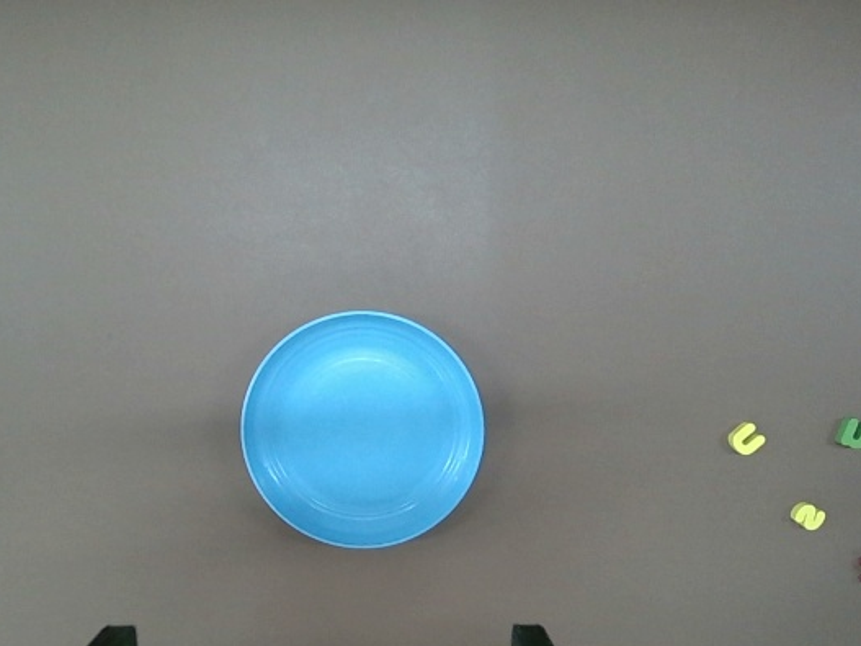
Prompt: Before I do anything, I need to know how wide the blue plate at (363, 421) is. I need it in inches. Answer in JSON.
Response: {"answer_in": 7.7}

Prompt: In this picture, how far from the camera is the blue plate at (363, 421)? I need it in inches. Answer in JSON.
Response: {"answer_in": 21.1}

